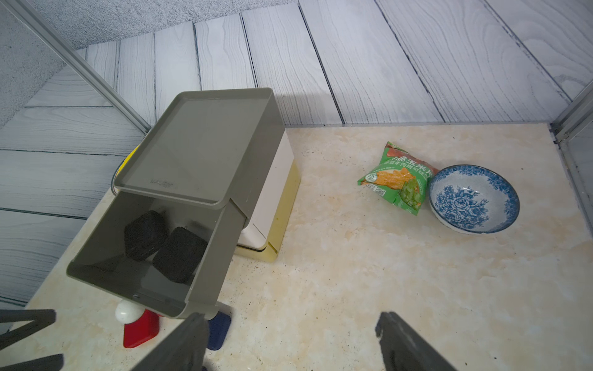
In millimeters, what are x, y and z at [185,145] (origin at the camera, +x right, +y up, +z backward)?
(-163, 73, -314)

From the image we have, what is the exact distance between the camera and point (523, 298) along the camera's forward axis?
0.30m

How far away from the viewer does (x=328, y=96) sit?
0.51 meters

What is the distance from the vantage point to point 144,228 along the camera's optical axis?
0.30m

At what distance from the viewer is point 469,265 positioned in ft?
1.08

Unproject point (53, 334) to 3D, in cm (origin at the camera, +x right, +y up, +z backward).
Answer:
(-53.5, -28.3, -46.0)

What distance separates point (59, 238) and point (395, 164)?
0.89m

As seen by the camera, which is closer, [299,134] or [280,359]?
[280,359]

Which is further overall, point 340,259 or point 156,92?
point 156,92

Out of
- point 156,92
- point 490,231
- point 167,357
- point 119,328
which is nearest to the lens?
point 167,357

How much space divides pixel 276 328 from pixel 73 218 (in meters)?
0.69

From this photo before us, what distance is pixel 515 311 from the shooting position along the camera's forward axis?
29.1cm

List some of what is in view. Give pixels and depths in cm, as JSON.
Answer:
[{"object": "white tier", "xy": [273, 192], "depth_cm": 35.9}]

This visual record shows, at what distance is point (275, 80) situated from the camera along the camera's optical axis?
51.7cm

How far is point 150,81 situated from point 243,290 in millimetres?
618

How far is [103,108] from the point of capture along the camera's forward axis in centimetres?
68.1

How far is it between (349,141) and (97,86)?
2.528 ft

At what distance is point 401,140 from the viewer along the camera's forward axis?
46.8cm
